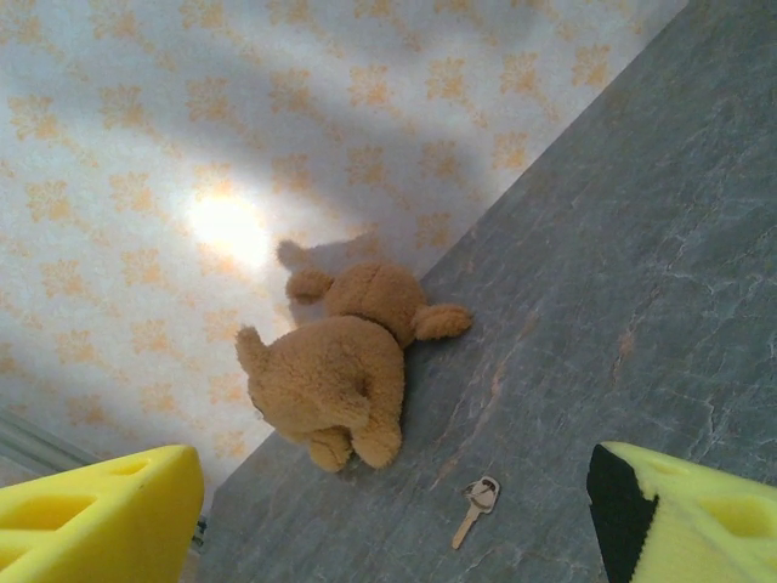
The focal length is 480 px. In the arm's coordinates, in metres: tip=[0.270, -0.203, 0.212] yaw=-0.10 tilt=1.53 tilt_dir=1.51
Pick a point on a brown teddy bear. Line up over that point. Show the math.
Brown teddy bear: pixel (328, 383)
Where the gripper would land: below the image
Gap right in the image ≈ -0.171 m
Gap up in the image ≈ 0.256 m
Image right, in the arm's axes = (cos(yaw), sin(yaw)) = (cos(-0.10), sin(-0.10)) = (0.995, -0.100)
Image up, in the arm's axes = (-sin(yaw), cos(yaw)) = (0.100, 0.995)
Move = gap right · image right + gap up · image up = -0.171 · (0.995, -0.100) + 0.256 · (0.100, 0.995) = (-0.145, 0.272) m
Goal = tip + move = (0.270, -0.203) + (-0.145, 0.272) = (0.125, 0.069) m
Distance to move = √((-0.145)² + 0.272²) = 0.308 m
Lined up before the move (within 0.02 m)? 0.308 ≥ 0.02, so no
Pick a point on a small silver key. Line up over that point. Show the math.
Small silver key: pixel (481, 492)
Where the gripper would land: below the image
Gap right in the image ≈ -0.100 m
Gap up in the image ≈ 0.161 m
Image right, in the arm's axes = (cos(yaw), sin(yaw)) = (cos(-0.10), sin(-0.10)) = (0.995, -0.100)
Image up, in the arm's axes = (-sin(yaw), cos(yaw)) = (0.100, 0.995)
Move = gap right · image right + gap up · image up = -0.100 · (0.995, -0.100) + 0.161 · (0.100, 0.995) = (-0.083, 0.170) m
Goal = tip + move = (0.270, -0.203) + (-0.083, 0.170) = (0.187, -0.033) m
Distance to move = √((-0.083)² + 0.170²) = 0.189 m
Lined up before the move (within 0.02 m)? 0.189 ≥ 0.02, so no
